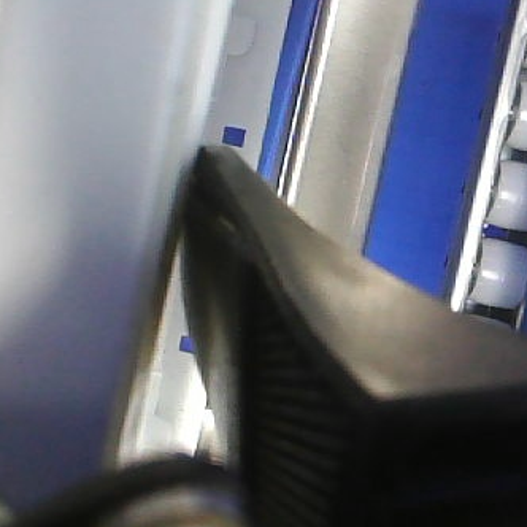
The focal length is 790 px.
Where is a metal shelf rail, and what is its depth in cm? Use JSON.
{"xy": [354, 83], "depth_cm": 27.2}
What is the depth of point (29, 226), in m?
0.093
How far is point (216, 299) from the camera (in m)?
0.104
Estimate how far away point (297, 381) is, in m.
0.071
